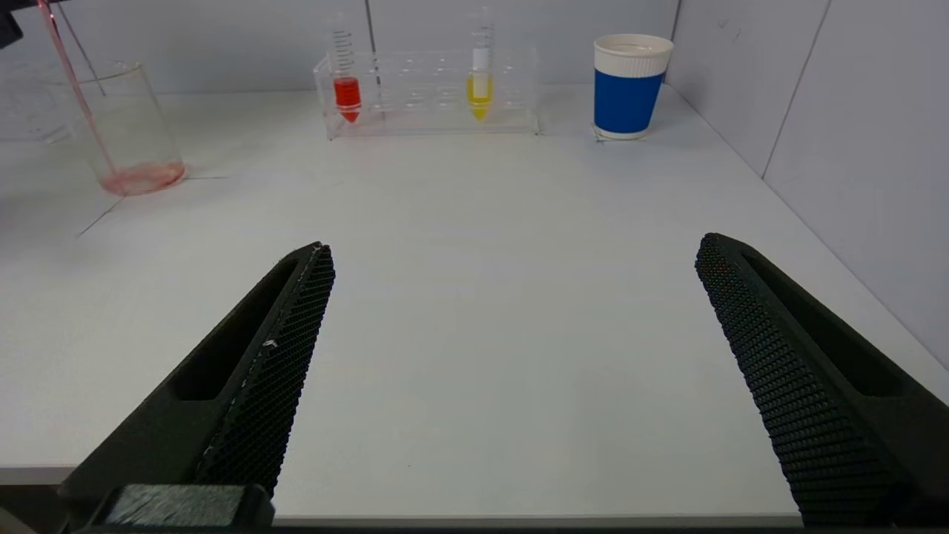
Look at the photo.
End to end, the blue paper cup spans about 4.3 inches.
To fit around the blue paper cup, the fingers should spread 2.5 inches.
